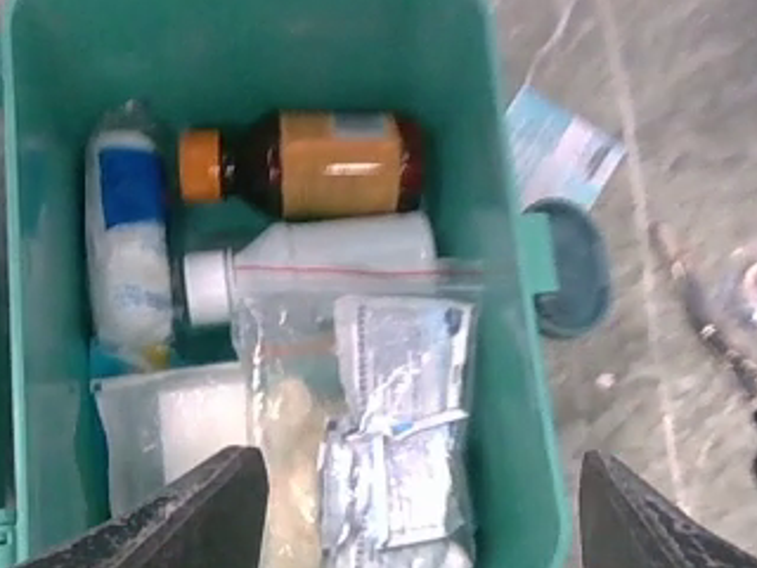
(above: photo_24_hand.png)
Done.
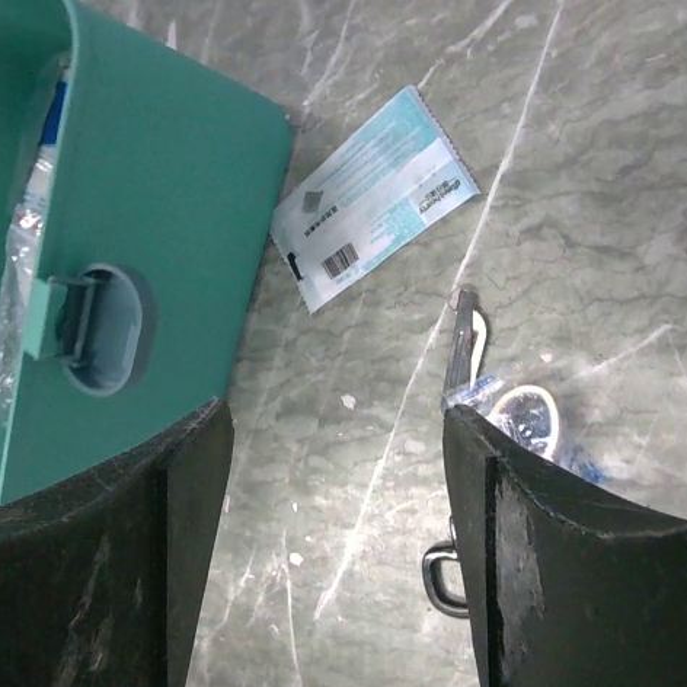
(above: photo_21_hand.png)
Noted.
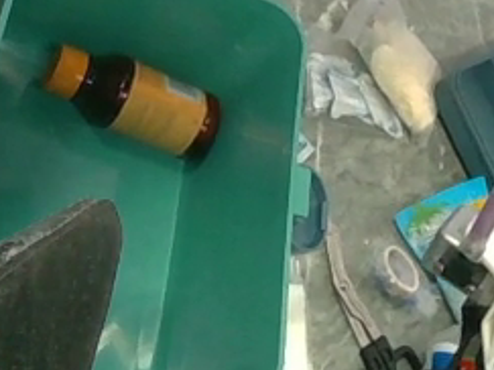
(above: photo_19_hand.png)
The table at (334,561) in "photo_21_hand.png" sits 295 mm from the camera.
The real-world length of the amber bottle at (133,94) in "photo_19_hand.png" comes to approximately 101 mm.
